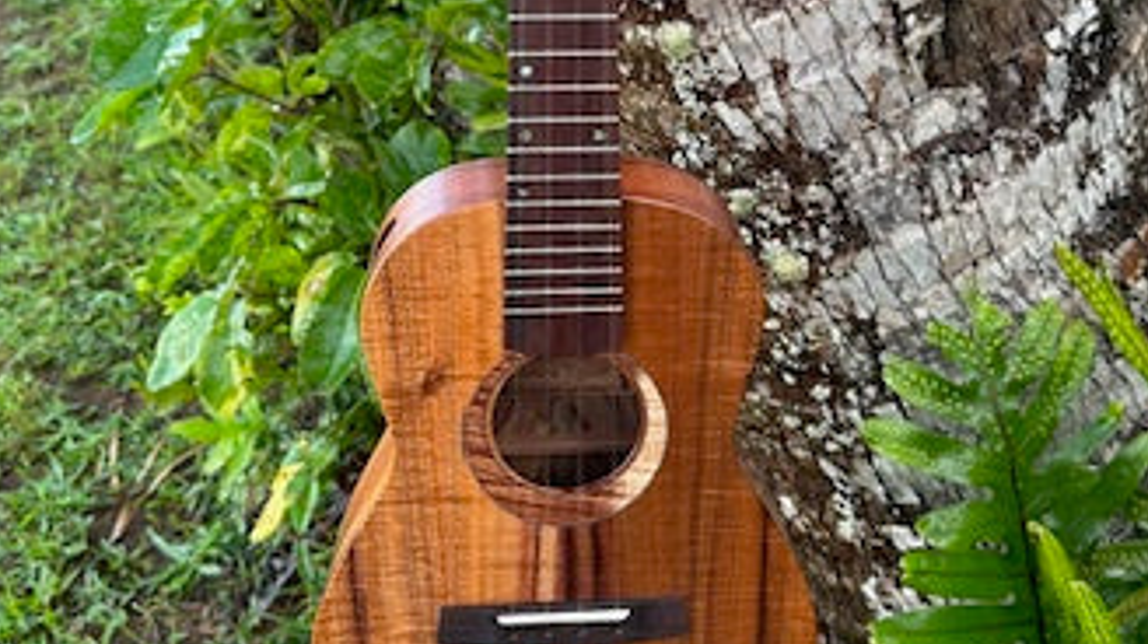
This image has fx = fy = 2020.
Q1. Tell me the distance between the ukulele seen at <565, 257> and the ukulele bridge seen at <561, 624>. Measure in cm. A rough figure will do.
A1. 17

